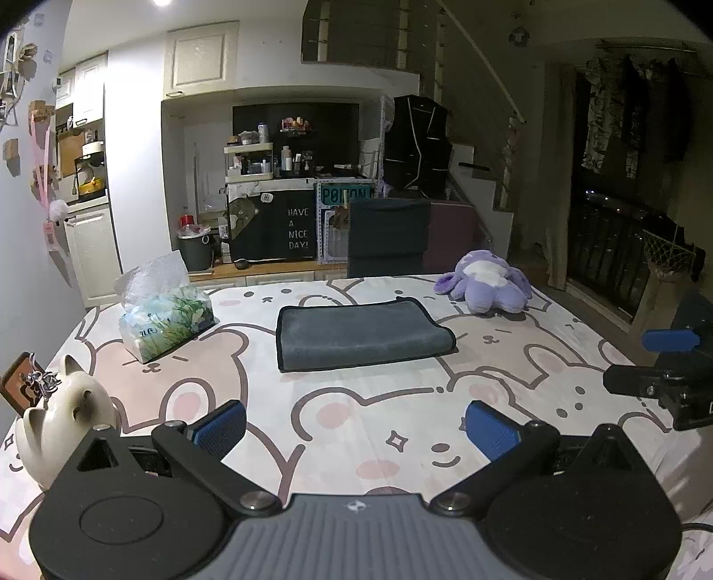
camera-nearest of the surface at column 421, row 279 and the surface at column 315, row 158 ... The surface at column 421, row 279
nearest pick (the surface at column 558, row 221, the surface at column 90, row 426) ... The surface at column 90, row 426
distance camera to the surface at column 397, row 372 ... 51.7 cm
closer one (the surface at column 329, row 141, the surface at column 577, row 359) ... The surface at column 577, row 359
